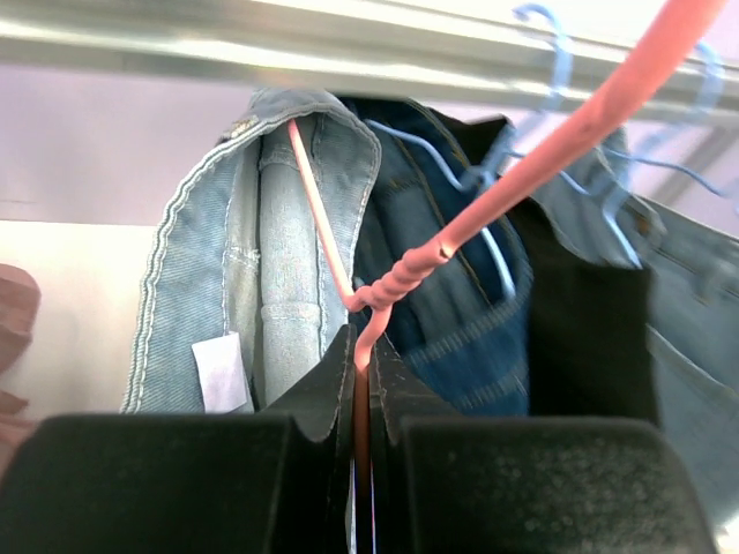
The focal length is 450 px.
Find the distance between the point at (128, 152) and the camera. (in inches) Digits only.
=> 23.7
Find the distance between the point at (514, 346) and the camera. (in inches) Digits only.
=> 9.8
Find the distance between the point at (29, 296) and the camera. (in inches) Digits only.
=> 18.3
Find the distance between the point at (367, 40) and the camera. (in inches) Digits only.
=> 6.5
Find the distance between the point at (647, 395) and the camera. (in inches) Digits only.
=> 11.3
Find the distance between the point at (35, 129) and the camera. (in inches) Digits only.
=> 21.5
